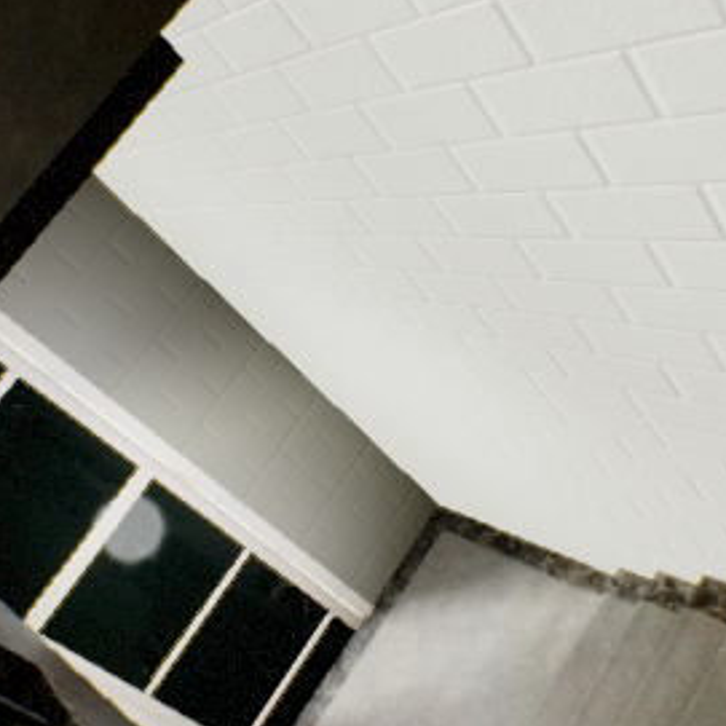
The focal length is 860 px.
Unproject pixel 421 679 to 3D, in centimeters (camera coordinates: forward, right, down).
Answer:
(482, 32, 179)

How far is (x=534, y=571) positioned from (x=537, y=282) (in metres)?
2.81

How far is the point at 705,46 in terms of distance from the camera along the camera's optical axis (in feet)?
4.84

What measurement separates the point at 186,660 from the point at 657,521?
2808 millimetres

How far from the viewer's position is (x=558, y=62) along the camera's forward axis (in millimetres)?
1691

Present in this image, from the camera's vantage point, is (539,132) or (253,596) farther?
(253,596)

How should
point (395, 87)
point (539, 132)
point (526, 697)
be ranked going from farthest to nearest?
point (526, 697), point (395, 87), point (539, 132)

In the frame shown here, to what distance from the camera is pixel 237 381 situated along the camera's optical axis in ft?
15.1

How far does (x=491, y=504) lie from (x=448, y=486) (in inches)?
12.6

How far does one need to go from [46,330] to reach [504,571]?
2.85m

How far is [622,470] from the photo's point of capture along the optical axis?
324 centimetres

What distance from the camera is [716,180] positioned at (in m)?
1.72

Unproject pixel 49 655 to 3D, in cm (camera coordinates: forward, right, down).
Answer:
(183, -70, 65)

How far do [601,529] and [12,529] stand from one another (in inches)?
112

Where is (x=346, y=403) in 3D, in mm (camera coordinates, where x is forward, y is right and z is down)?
(4813, -107, 235)

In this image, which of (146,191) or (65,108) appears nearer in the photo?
(65,108)

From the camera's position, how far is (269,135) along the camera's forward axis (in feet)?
8.63

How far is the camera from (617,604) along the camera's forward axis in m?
4.22

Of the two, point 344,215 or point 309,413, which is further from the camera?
point 309,413

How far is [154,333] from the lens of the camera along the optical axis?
4278mm

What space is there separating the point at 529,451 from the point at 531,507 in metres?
0.80

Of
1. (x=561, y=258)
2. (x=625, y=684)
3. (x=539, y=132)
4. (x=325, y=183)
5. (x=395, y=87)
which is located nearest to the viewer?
(x=539, y=132)

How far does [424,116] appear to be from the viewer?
2083 millimetres
